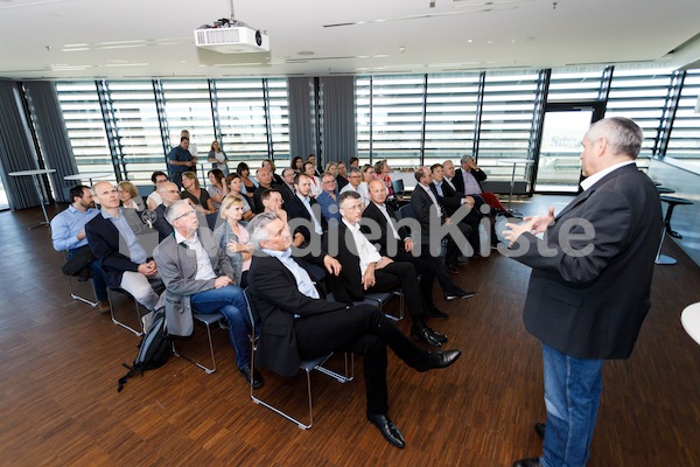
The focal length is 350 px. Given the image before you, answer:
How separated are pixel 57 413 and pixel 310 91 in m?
9.67

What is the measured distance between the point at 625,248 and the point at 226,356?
3.04 meters

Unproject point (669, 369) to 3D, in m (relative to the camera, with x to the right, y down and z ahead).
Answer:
(2.62, 1.12, 2.88)

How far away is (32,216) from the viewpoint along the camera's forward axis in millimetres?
8883

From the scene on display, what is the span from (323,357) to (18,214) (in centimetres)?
1107

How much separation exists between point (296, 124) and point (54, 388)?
29.7 ft

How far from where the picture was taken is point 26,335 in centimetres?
349

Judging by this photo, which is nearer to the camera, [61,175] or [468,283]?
[468,283]

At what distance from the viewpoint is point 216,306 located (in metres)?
2.79

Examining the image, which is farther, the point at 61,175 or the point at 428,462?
the point at 61,175

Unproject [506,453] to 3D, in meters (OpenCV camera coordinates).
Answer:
(0.96, 1.35, 2.15)

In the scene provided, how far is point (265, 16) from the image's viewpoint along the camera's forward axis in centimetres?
468

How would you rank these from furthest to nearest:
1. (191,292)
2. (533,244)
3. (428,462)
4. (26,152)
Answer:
1. (26,152)
2. (191,292)
3. (428,462)
4. (533,244)

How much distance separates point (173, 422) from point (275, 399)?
702 millimetres

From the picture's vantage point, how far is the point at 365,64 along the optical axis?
8391 mm

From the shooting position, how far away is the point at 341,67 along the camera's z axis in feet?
28.5

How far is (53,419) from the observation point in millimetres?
2461

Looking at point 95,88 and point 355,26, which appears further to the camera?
point 95,88

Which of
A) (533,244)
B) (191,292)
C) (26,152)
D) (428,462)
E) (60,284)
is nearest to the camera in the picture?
(533,244)

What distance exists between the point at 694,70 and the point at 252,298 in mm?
11391

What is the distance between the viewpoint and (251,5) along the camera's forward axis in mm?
4215

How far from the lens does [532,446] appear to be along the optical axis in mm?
2201

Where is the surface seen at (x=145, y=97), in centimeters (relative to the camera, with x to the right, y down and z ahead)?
(-617, -410, 1059)
